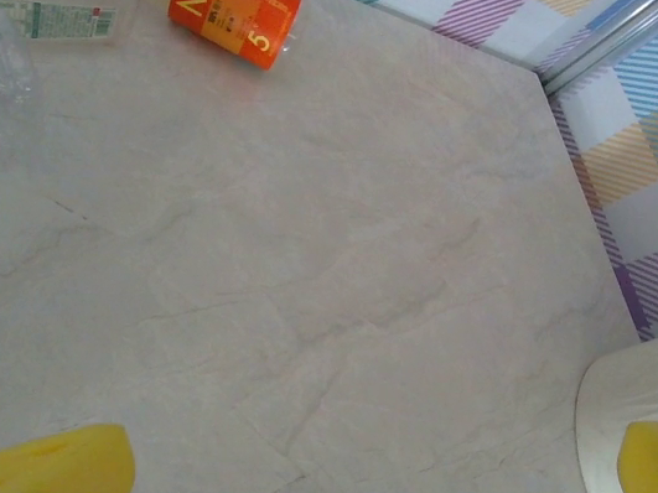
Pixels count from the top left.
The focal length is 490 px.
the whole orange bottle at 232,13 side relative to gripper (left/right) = left
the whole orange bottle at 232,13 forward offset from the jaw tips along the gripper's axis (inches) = 11.7
